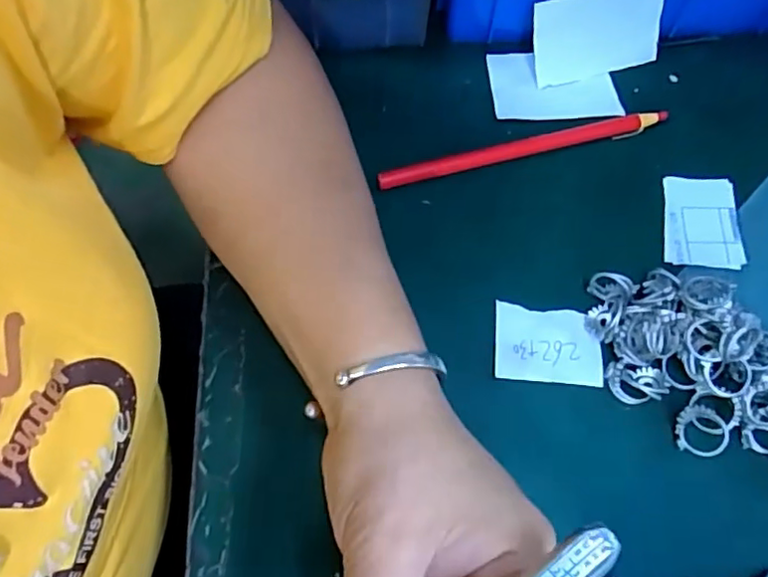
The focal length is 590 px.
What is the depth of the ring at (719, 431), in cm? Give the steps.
Edge pixels: (674, 432), (729, 432)
Physical size across the view ≈ 2.5 cm
Size in pixels = 729 - 674 = 55 px
Depth = focal length · physical size / size in pixels = 590 · 2.5 / 55 = 26.8 cm
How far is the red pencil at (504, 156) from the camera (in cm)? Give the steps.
Edge pixels: (377, 180), (667, 115)
Physical size across the view ≈ 16.3 cm
Size in pixels = √((667 - 377)² + (180 - 115)²) = 297 px
Depth = focal length · physical size / size in pixels = 590 · 16.3 / 297 = 32.4 cm
